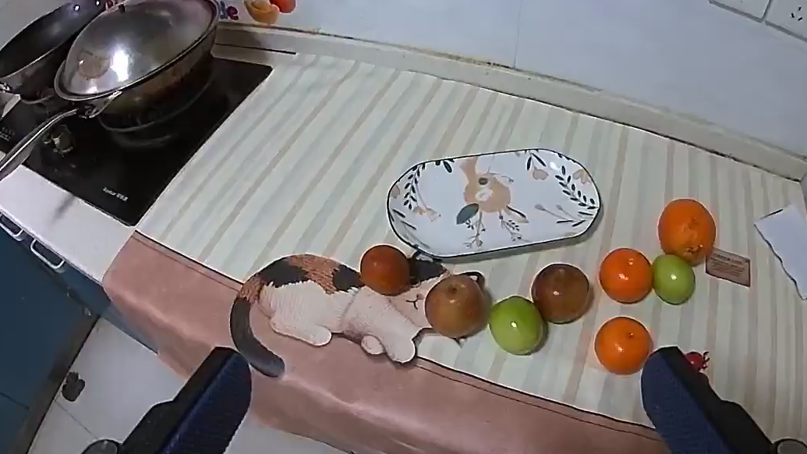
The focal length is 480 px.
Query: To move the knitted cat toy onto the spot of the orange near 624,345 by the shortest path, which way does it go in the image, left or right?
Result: Right.
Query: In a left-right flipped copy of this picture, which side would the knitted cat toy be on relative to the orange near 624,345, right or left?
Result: Right.
